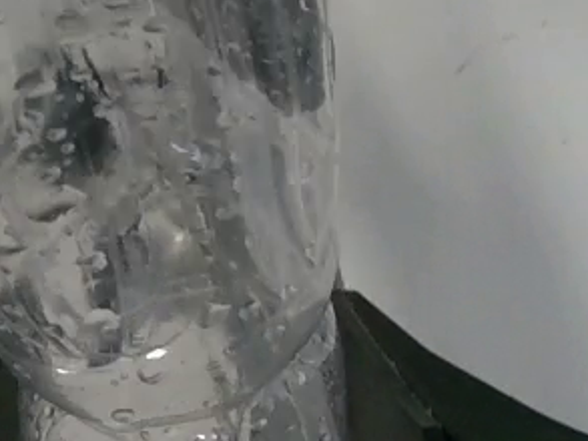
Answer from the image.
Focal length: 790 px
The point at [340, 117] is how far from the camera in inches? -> 21.5 in
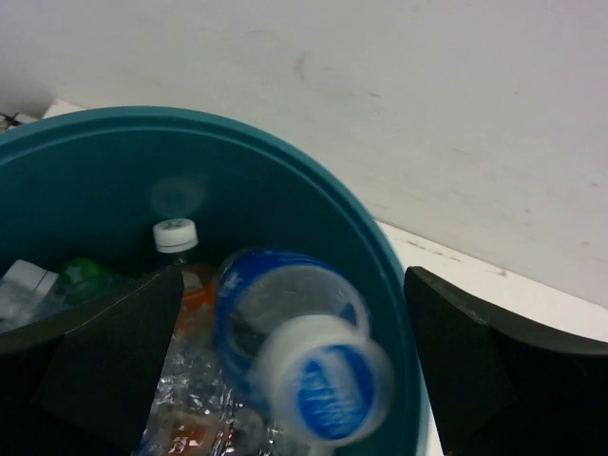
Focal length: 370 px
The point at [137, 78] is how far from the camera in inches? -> 14.2 in
